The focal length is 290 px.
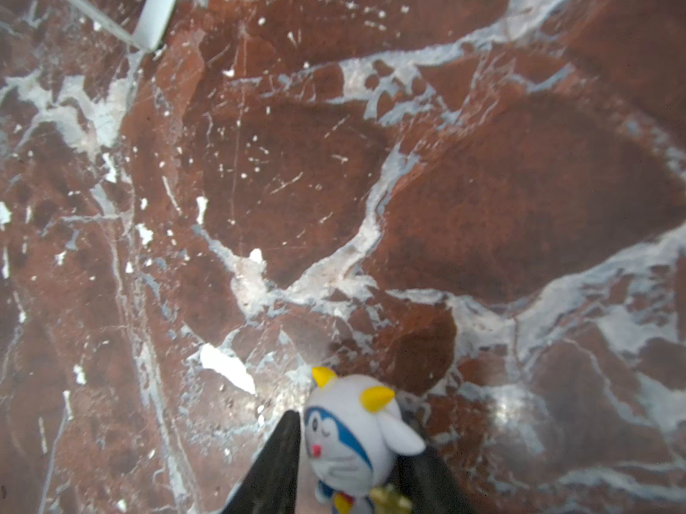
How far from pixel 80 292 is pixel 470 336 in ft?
0.528

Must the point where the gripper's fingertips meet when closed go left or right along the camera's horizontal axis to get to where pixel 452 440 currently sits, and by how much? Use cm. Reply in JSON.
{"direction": "right", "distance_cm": 3.6}

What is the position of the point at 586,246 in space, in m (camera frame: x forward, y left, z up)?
(0.085, -0.072, 0.003)

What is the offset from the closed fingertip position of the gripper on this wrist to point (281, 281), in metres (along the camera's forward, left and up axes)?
(0.013, 0.022, 0.042)

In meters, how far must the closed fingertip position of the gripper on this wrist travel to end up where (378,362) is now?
0.022

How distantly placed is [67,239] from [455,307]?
16.5 cm

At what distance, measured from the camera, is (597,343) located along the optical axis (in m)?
0.084

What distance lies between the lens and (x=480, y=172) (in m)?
0.091

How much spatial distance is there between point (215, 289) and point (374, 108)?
0.281 ft

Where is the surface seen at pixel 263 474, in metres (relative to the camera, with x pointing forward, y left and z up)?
(0.067, 0.018, -0.047)

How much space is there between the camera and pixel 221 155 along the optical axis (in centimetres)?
11.2

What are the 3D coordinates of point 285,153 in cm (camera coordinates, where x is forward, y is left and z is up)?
(10.6, 2.1, 3.5)

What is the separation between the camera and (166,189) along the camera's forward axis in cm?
11.8

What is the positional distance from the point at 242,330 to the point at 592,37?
14.3 cm

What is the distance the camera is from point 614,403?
8.3 cm

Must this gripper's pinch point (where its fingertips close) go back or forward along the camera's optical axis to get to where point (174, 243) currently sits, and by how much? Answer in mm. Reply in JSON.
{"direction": "forward", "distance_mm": 23}

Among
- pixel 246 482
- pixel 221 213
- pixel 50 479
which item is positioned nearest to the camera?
pixel 246 482

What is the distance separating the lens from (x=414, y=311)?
0.096 meters

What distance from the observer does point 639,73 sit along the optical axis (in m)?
0.082

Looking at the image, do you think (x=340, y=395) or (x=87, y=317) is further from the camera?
(x=87, y=317)

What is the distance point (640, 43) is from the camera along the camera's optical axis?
0.268 feet

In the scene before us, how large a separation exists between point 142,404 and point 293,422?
3.08 inches

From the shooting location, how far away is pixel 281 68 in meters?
0.106

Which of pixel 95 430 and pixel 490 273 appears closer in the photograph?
pixel 490 273

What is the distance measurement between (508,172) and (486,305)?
0.129ft

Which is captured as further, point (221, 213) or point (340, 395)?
point (221, 213)

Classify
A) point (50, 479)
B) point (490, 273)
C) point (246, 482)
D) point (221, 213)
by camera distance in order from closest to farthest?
point (246, 482)
point (490, 273)
point (221, 213)
point (50, 479)
